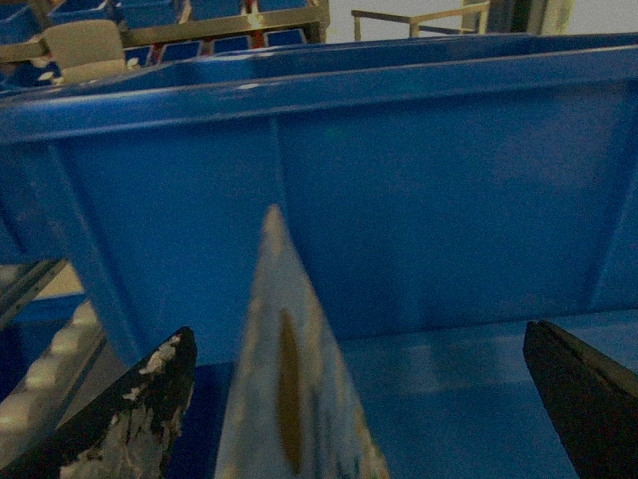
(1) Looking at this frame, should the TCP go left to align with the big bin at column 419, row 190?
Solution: Nope
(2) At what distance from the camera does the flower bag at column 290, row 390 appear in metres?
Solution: ~0.104 metres
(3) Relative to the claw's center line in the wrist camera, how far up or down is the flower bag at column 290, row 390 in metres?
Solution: Down by 0.015 metres
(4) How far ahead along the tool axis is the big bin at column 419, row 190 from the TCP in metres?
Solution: ~0.118 metres
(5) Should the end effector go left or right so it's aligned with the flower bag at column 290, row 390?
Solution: Left
